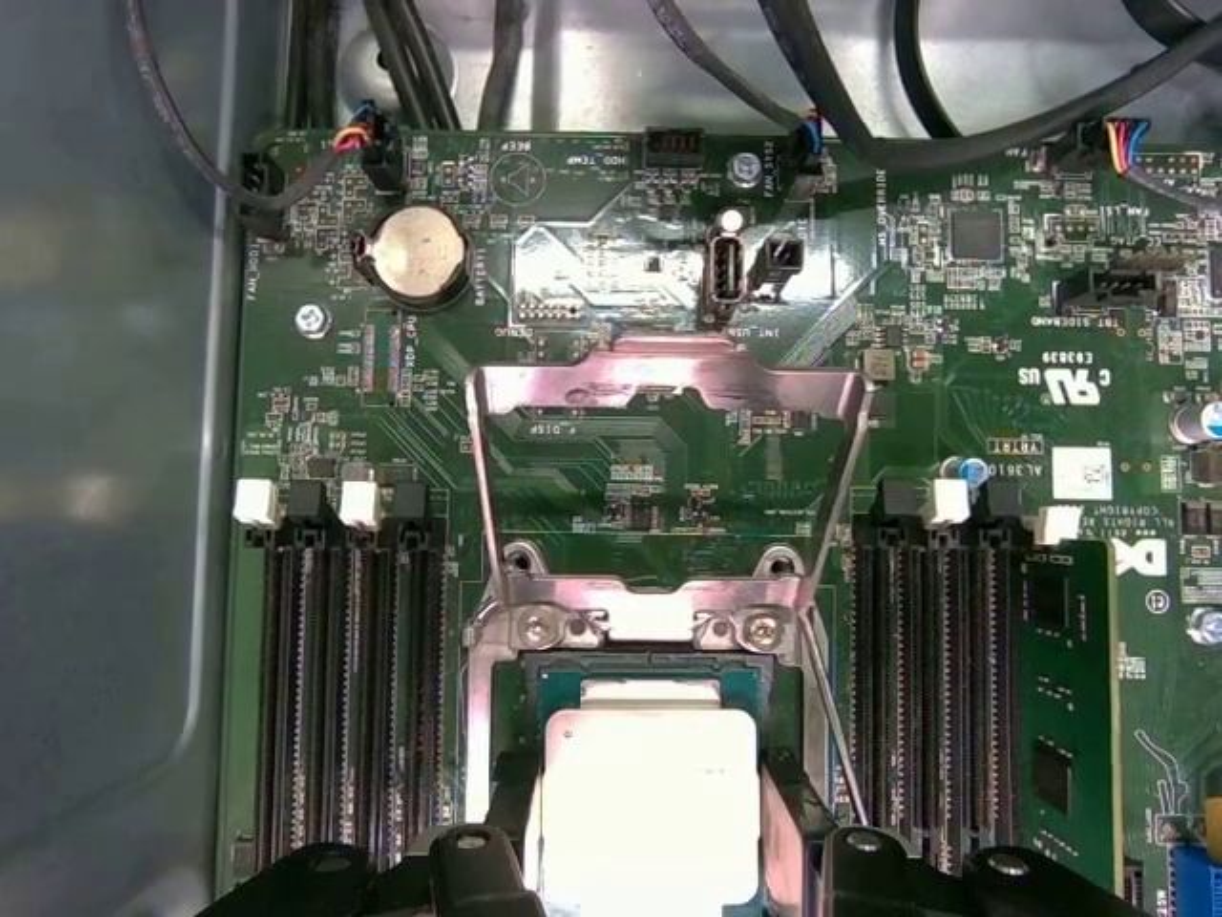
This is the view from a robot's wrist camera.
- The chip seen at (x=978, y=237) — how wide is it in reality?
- approx. 11mm
